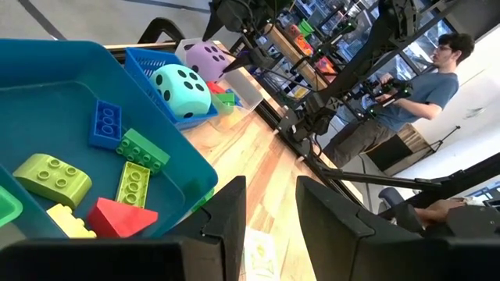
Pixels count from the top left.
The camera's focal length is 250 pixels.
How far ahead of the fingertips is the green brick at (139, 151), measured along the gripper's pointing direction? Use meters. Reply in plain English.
In the gripper's forward direction, the gap from the tips to the green brick at (139, 151) measures 0.207 m.
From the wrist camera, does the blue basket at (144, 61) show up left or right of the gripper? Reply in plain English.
The blue basket at (144, 61) lies to the gripper's left.
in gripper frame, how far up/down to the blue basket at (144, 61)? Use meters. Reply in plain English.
The TCP, moving up or down in the tool frame to center on the blue basket at (144, 61), needs to go 0.040 m up.
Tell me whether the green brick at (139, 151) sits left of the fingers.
yes
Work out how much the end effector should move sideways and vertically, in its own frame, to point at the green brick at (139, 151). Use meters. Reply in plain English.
The sideways and vertical offset from the gripper's axis to the green brick at (139, 151) is 0.156 m left and 0.066 m down.
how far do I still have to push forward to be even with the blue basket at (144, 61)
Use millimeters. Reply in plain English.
The axial distance from the jaws to the blue basket at (144, 61) is 359 mm.
